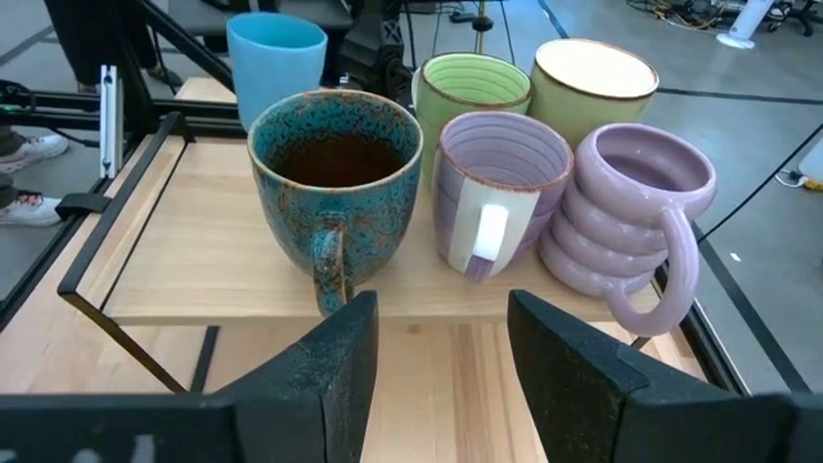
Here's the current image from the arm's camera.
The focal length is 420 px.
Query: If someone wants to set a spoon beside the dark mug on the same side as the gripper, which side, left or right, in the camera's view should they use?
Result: Right.
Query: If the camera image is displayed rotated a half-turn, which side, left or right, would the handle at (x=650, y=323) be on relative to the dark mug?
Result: Left.
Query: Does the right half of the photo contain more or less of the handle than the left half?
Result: More.
